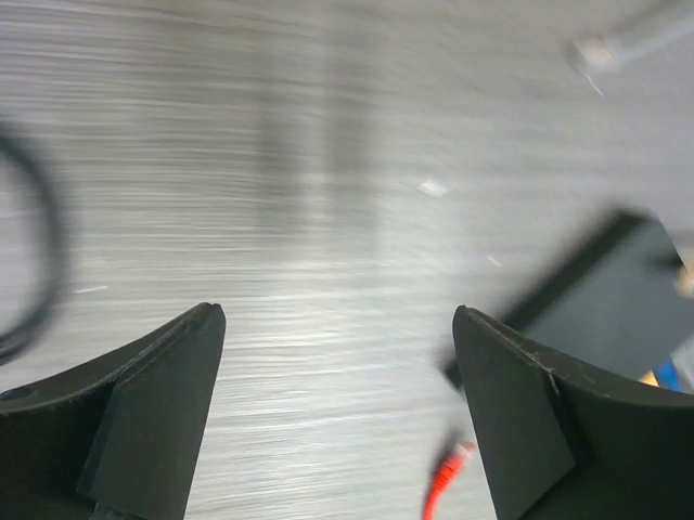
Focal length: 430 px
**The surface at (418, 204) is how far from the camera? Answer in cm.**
24.1

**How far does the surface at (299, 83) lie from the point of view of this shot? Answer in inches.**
8.3

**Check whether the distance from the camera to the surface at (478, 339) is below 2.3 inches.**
No

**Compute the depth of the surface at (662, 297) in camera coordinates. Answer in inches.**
10.4

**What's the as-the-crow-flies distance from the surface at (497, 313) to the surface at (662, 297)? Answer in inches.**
4.0

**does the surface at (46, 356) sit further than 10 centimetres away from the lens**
Yes

